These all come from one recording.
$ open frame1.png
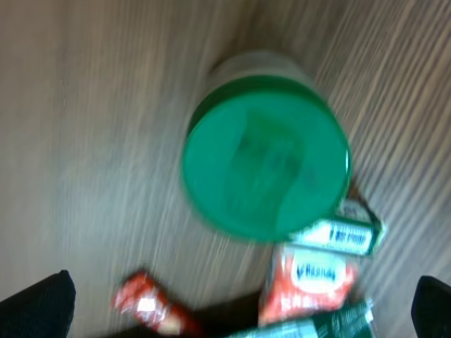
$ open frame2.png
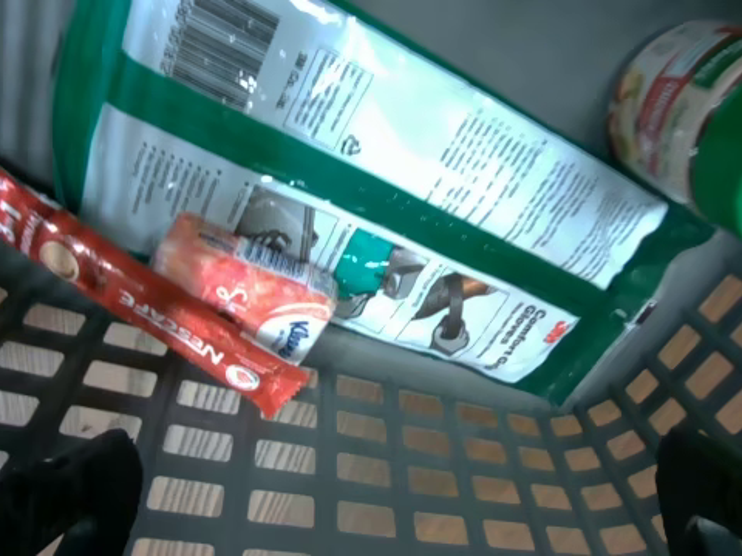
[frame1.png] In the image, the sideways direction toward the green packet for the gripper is right.
